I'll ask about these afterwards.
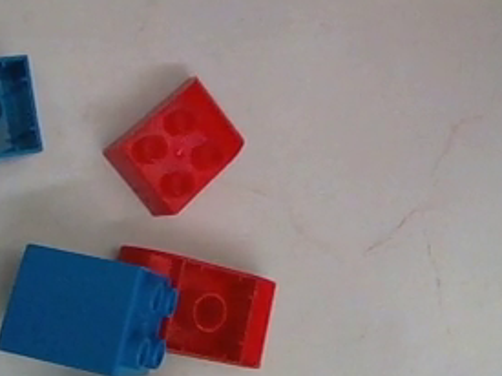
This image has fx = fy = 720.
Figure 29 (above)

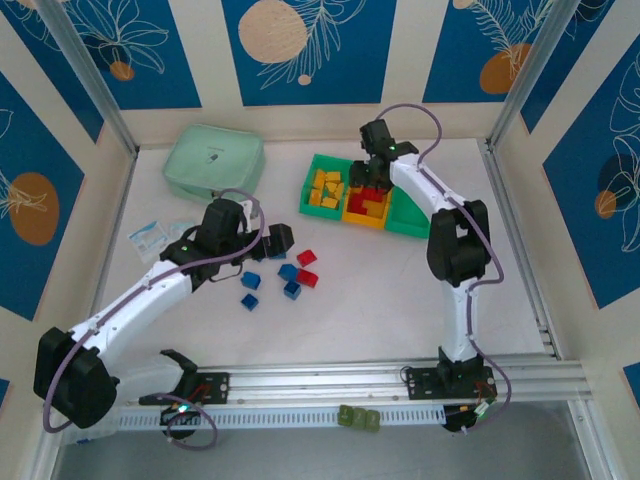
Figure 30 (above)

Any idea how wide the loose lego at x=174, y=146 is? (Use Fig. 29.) 44 millimeters.
